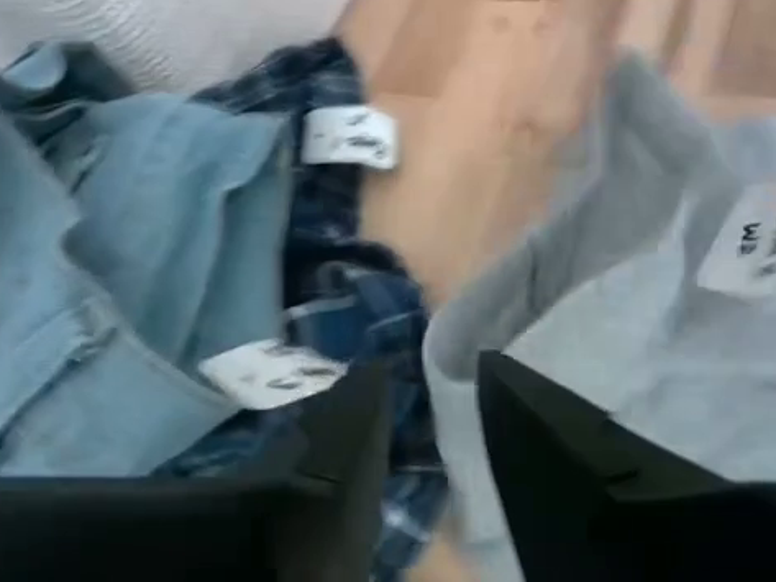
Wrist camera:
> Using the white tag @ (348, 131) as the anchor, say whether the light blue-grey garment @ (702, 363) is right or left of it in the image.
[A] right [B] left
A
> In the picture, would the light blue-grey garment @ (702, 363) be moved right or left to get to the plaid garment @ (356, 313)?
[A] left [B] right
A
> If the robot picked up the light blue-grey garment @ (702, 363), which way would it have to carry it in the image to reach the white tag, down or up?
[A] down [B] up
B
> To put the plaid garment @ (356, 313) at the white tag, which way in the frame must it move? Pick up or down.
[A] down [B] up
B
